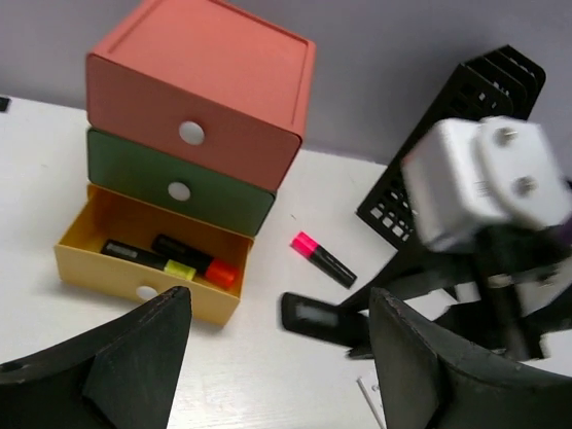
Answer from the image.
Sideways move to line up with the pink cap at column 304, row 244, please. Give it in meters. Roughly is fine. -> Probably 0.02 meters to the right.
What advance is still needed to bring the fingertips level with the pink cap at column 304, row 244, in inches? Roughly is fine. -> Estimated 11 inches.
